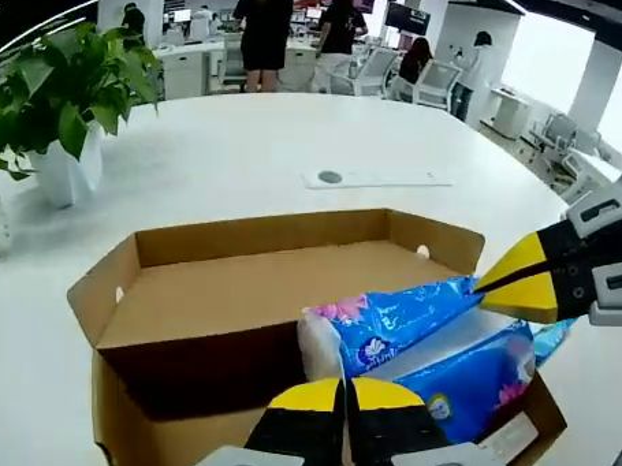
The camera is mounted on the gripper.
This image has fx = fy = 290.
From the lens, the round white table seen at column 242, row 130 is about 62.2 centimeters away.
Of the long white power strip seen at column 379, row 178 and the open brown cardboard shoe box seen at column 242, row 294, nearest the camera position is the open brown cardboard shoe box.
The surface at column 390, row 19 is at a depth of 283.1 centimeters.
